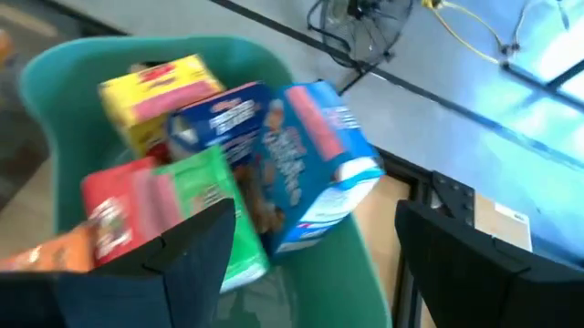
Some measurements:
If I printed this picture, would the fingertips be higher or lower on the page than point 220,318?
In the picture, the fingertips appear higher than point 220,318.

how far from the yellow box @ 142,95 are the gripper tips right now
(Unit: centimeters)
15.1 centimeters from the fingertips.

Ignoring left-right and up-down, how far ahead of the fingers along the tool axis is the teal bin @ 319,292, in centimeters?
9.2 centimeters.

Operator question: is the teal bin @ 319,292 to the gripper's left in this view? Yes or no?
No

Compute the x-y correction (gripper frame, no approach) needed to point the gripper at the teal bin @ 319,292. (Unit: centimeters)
Shift 1.3 centimeters to the right and 12.7 centimeters down.

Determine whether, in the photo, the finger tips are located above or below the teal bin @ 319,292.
The finger tips appear above the teal bin @ 319,292 in the photo.

